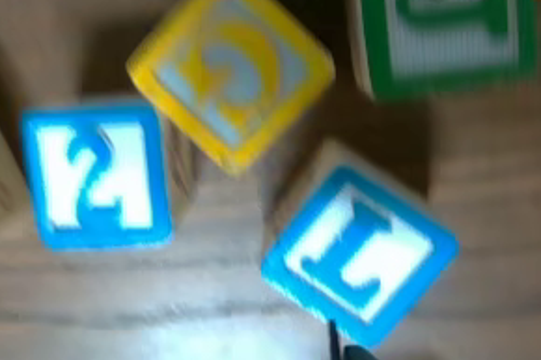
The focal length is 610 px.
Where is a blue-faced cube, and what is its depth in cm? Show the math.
Location: (360, 250)
Endpoints: (312, 310), (399, 184)
Apparent size = √((399 − 312)² + (310 − 184)²) = 153 px
Physical size ≈ 3.1 cm
Depth = focal length × physical size ÷ apparent size = 610 × 3.1 ÷ 153 = 12.4 cm
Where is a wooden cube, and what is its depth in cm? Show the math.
Location: (232, 69)
Endpoints: (172, 11), (290, 125)
Apparent size = √((290 − 172)² + (125 − 11)²) = 164 px
Physical size ≈ 3.2 cm
Depth = focal length × physical size ÷ apparent size = 610 × 3.2 ÷ 164 = 11.9 cm
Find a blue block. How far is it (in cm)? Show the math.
Location: (92, 142)
Endpoints: (90, 104), (105, 249)
Apparent size = √((105 − 90)² + (249 − 104)²) = 146 px
Physical size ≈ 3.1 cm
Depth = focal length × physical size ÷ apparent size = 610 × 3.1 ÷ 146 = 13.0 cm
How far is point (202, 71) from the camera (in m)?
0.120
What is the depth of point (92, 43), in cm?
15.2
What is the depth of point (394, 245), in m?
0.122
